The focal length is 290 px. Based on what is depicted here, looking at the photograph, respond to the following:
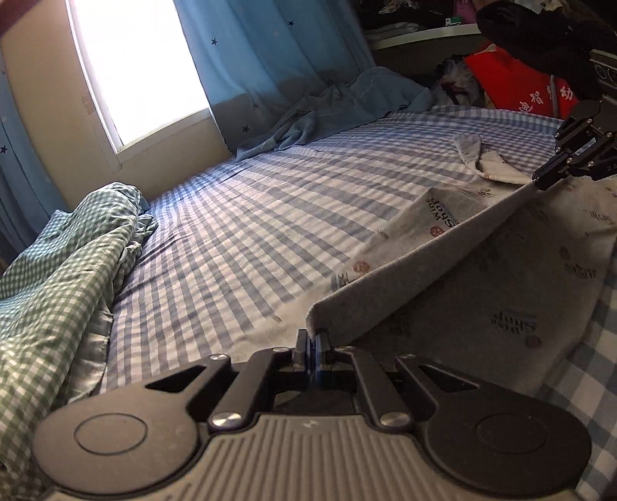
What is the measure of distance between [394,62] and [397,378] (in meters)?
1.846

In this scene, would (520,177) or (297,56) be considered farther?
(297,56)

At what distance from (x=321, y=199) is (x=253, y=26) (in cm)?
121.3

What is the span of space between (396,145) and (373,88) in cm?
69.4

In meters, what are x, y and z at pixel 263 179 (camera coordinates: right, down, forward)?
(-0.139, -0.254, 0.790)

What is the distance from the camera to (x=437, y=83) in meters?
1.055

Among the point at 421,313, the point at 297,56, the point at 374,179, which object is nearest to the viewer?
the point at 421,313

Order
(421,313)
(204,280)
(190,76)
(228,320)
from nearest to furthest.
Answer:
(421,313) → (228,320) → (204,280) → (190,76)

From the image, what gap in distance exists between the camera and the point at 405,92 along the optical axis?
1093mm

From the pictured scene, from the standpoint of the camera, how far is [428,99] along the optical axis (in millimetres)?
986

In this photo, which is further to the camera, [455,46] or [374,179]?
[455,46]

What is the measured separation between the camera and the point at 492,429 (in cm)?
4.9

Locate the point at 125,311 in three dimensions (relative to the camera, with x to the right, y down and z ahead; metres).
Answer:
(-0.341, 0.082, 0.438)

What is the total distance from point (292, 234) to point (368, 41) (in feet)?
4.667

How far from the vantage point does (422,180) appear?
49.7 cm

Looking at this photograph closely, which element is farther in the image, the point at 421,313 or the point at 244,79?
the point at 244,79

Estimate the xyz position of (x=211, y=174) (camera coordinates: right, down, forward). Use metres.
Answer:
(-0.414, -0.385, 1.094)

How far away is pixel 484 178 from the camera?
433 millimetres

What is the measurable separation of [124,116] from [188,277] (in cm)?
113.0

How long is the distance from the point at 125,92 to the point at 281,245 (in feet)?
4.100

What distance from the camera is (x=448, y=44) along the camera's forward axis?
3.681 ft

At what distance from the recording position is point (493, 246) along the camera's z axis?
282mm

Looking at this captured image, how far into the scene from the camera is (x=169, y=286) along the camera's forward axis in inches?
18.19
